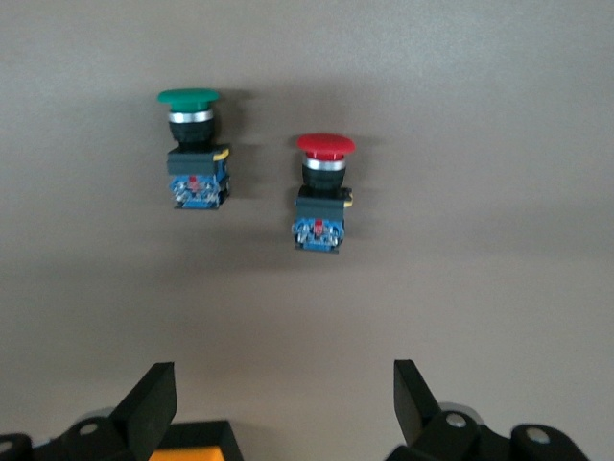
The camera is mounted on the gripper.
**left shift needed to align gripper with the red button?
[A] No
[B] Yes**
A

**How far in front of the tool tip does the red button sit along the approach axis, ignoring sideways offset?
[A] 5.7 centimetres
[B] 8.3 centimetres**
B

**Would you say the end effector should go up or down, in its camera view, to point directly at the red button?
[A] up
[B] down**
A

